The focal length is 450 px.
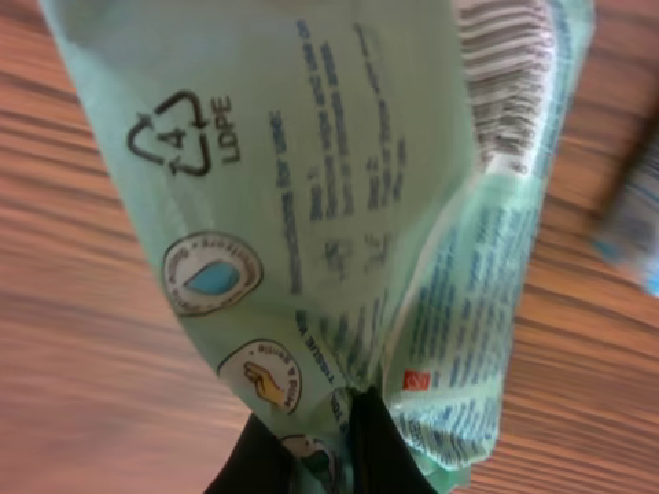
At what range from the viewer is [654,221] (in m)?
0.08

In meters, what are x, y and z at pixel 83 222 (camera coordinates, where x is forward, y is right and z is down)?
(0.106, -0.058, -0.006)

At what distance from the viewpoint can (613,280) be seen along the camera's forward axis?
0.11 meters

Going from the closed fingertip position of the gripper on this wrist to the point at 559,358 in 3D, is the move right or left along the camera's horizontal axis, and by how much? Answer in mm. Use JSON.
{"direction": "right", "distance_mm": 61}

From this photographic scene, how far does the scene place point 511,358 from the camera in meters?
0.12

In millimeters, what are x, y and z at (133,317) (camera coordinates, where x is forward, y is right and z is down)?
(119, -52, 19)

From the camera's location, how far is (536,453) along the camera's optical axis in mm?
138

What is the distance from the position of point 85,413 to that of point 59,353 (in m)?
0.03

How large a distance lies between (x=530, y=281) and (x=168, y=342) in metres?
0.10

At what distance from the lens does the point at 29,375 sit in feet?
0.43

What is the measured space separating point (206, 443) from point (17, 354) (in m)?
0.09

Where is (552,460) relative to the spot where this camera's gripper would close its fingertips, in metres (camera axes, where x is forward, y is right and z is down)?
(0.045, 0.070, 0.034)

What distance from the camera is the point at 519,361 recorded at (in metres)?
0.12

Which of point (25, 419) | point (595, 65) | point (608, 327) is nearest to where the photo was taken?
point (595, 65)

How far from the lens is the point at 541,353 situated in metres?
0.12

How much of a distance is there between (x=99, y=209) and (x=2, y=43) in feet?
0.12

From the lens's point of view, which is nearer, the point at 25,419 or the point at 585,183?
the point at 585,183

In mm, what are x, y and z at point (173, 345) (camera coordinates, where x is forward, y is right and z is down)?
(123, -43, 27)

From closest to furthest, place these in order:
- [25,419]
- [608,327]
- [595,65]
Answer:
[595,65]
[608,327]
[25,419]

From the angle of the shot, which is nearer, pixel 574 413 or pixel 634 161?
pixel 634 161

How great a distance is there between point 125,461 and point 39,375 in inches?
1.68

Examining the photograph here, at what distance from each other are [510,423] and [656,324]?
0.161ft

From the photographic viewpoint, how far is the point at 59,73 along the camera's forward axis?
8.9 centimetres

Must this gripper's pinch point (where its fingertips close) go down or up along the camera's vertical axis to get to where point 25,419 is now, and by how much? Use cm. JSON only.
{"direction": "down", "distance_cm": 2.0}

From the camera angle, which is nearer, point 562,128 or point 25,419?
point 562,128

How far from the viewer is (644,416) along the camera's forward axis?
0.13m

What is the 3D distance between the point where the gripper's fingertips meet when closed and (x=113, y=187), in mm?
70
